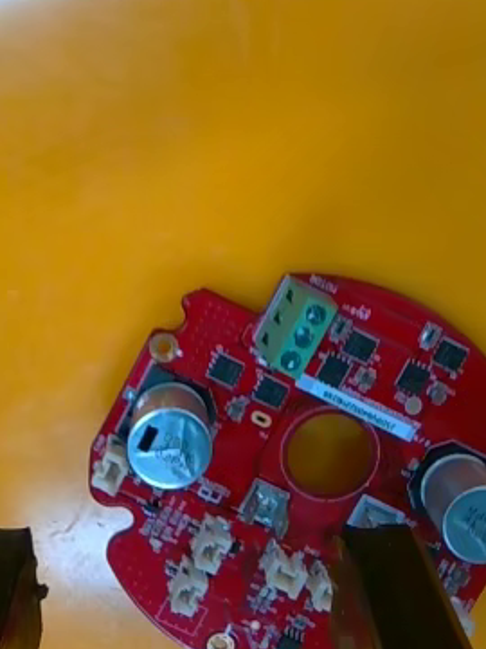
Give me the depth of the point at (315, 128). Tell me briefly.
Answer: Measured from the camera, the point at (315, 128) is 13.8cm away.
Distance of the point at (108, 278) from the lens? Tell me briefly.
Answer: Measured from the camera, the point at (108, 278) is 15.0cm away.
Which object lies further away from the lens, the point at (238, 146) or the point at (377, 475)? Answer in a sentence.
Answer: Comparing the point at (238, 146) with the point at (377, 475), the object at greater depth is the point at (377, 475).
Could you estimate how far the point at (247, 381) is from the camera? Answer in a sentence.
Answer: Looking through the camera, the point at (247, 381) is about 15.2cm away.
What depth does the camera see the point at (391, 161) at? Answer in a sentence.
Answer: The point at (391, 161) has a depth from the camera of 14.1cm.
